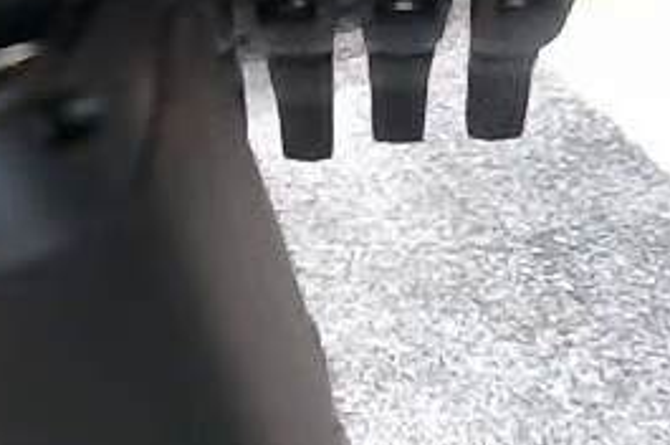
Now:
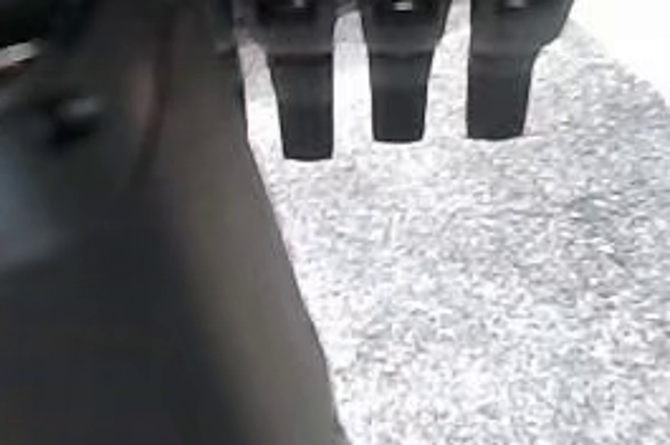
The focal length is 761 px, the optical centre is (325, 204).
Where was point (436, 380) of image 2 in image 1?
[394, 420]
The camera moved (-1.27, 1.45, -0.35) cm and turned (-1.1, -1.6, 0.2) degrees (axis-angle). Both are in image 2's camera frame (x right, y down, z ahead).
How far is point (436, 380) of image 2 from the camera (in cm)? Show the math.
In image 1: (394, 420)
Lens distortion: small
Corrected for the turn = (394, 420) rotated by (1.1, 1.6, -0.2) degrees = (416, 405)
Disparity in y = 405 - 380 = 25 px
Pixels from centre = 405 - 204 = 201 px
Depth = (focal length * move down - pixels from centre * move ahead) / disparity = (761 * 1.45 - 201 * (-0.35)) / 25 = (1103.45 - (-70.35)) / 25 = 1173.8 / 25 = 47.0 cm
